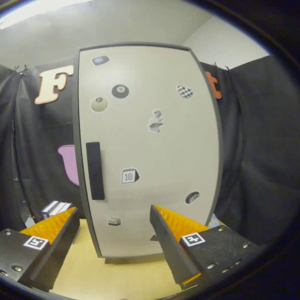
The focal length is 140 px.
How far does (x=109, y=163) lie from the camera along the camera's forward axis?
30.2cm

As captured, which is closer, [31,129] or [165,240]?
[165,240]

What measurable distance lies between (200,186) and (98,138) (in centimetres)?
30.0

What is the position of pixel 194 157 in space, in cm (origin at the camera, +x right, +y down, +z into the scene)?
(11.4, 2.0, 33.6)

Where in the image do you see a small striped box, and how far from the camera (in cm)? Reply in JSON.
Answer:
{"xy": [56, 208], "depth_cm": 47.0}

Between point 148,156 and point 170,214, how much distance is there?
201 millimetres

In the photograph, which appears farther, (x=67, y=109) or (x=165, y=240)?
(x=67, y=109)

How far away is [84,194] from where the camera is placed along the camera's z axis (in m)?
0.297

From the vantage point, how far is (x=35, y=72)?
21.37 inches

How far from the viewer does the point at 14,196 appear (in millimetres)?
510

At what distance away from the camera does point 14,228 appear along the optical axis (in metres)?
0.410

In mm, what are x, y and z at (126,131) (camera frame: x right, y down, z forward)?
(-52, -48, 303)

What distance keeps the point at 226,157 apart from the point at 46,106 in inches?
51.51

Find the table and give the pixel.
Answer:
[112,275]

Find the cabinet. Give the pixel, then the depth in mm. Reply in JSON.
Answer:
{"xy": [149, 150], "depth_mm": 315}

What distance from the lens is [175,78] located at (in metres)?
0.316

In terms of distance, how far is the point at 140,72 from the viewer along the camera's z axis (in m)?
0.299

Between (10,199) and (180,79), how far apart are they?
1138 mm

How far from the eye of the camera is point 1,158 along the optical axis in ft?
1.479

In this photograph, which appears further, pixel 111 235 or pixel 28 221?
pixel 28 221
